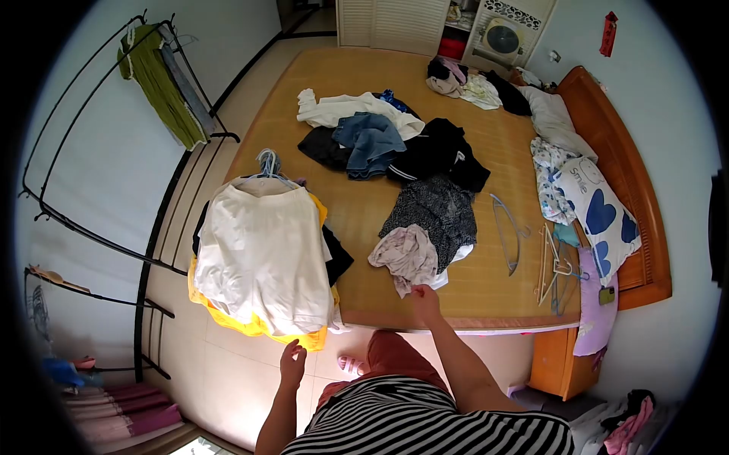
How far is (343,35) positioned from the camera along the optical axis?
187.2 cm

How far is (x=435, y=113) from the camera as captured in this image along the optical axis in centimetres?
110.7

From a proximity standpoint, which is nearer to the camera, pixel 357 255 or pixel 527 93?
pixel 357 255

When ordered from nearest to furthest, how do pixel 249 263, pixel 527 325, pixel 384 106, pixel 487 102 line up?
pixel 249 263 → pixel 527 325 → pixel 384 106 → pixel 487 102

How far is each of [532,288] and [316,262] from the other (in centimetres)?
91.0

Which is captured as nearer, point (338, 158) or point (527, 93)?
point (338, 158)

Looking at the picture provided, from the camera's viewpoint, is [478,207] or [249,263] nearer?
[249,263]

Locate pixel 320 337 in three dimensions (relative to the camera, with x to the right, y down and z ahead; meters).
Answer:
(-0.179, 0.383, 0.753)

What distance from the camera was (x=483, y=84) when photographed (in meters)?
1.233

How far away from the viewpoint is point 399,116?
954 millimetres

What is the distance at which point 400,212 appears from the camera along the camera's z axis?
90.7cm

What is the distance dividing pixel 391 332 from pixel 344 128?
877 millimetres

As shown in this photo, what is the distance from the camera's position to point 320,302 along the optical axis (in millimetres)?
680

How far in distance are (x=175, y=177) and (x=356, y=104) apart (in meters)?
1.624

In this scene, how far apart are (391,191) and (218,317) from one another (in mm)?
869

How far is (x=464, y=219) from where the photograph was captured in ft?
2.925

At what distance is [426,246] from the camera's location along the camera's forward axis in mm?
809

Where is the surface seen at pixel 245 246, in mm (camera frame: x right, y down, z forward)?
(-384, 54, 643)

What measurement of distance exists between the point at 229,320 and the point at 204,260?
10.58 inches

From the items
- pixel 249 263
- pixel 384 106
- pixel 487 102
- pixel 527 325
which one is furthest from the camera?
pixel 487 102

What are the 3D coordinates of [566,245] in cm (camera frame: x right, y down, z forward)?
(102.1, 8.7, 90.3)

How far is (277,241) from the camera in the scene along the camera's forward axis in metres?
0.650

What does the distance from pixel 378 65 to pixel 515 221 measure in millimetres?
1191
